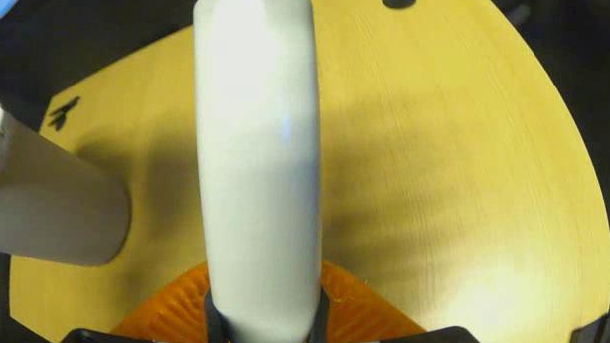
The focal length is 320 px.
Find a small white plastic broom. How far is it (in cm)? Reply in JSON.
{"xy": [257, 166], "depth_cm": 8.8}
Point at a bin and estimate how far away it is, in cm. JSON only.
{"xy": [41, 191], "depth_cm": 29.7}
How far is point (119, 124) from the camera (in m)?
0.574
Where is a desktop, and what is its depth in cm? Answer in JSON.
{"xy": [468, 166], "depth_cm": 28.1}
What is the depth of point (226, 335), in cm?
9.3
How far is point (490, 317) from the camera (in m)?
0.191
